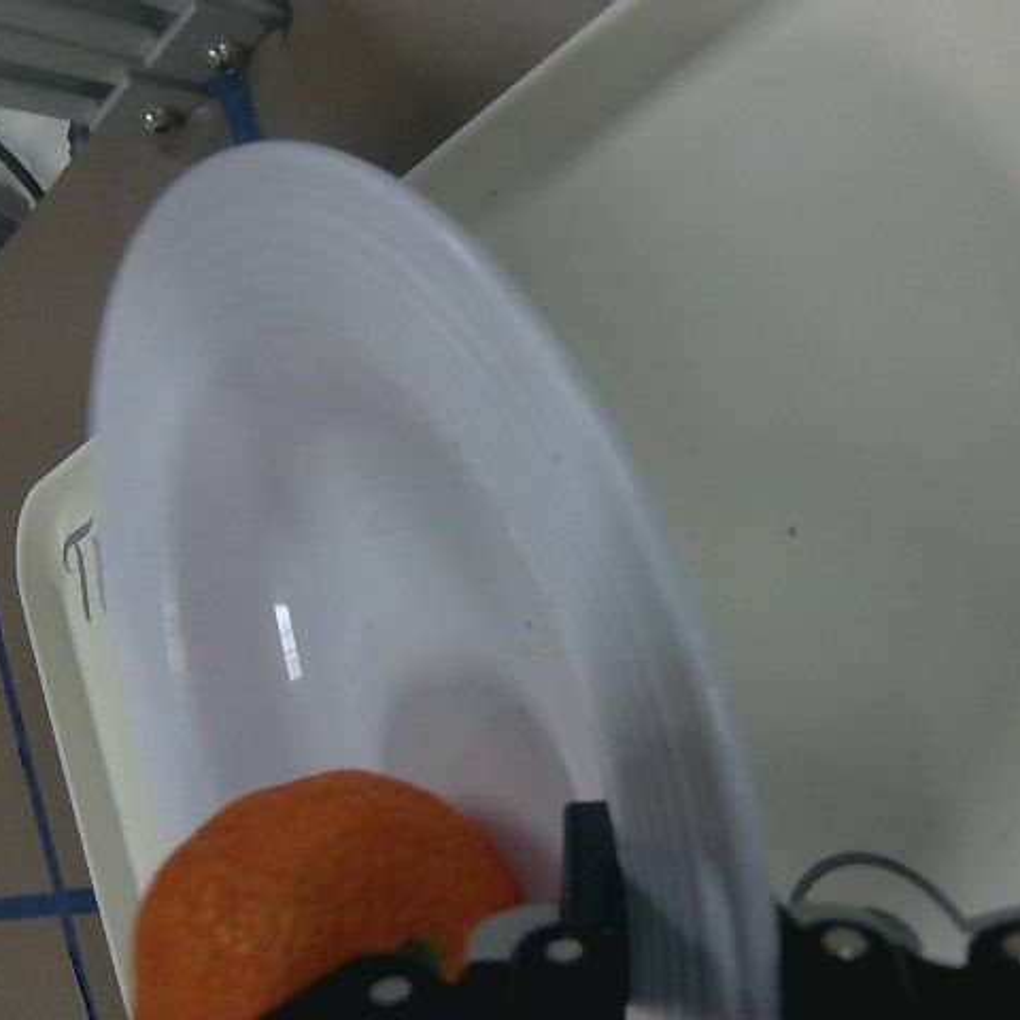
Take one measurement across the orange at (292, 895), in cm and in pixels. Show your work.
Real size ~ 6.3 cm
Edges: (136, 928), (498, 853)
Size in pixels = sqrt((498 - 136)**2 + (928 - 853)**2) = 370 px
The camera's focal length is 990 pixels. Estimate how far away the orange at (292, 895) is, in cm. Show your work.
Distance from the camera = focal length * real size / size in pixels = 990 * 6.3 / 370 = 16.9 cm
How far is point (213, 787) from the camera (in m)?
0.239
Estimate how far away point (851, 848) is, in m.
0.176
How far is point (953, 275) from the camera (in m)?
0.156
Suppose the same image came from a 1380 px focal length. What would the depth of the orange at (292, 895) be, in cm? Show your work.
Distance from the camera = focal length * real size / size in pixels = 1380 * 6.3 / 370 = 23.5 cm
